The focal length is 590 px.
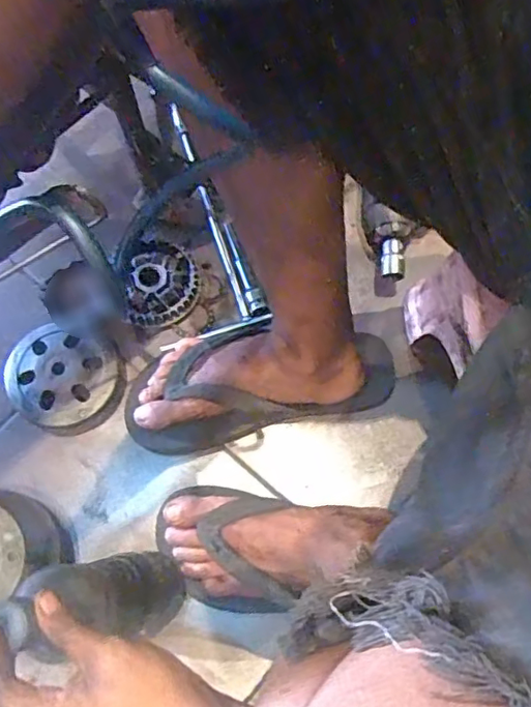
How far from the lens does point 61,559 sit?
1.905 feet

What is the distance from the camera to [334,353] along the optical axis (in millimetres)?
536

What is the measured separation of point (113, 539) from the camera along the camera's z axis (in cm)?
59.4

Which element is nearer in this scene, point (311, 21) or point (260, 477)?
point (311, 21)

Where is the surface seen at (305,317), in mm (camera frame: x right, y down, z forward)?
(34, -30, 497)

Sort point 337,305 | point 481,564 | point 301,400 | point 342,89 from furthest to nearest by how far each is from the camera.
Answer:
point 301,400 > point 337,305 > point 342,89 > point 481,564

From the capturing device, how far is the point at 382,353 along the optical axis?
2.077 feet

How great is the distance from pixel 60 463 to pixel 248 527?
0.23 m

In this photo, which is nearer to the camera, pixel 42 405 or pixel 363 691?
pixel 363 691

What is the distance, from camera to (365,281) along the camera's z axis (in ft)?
2.29

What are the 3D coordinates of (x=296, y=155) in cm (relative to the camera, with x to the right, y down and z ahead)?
(1.9, -12.0, 37.2)

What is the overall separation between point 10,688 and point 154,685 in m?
0.08

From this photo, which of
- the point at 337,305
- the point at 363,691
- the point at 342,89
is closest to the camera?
the point at 363,691

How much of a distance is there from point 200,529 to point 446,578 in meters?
0.37

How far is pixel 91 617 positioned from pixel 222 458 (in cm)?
25.0

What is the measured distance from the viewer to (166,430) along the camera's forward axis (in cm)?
60.1

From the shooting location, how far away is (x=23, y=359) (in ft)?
2.06

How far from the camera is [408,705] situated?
143 mm

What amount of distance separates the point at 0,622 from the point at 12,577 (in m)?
0.18

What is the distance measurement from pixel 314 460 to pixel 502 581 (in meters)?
0.42

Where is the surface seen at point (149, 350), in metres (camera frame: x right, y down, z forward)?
(-0.128, -0.003, 0.655)

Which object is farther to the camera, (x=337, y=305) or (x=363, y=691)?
(x=337, y=305)

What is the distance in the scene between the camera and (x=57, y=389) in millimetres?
613
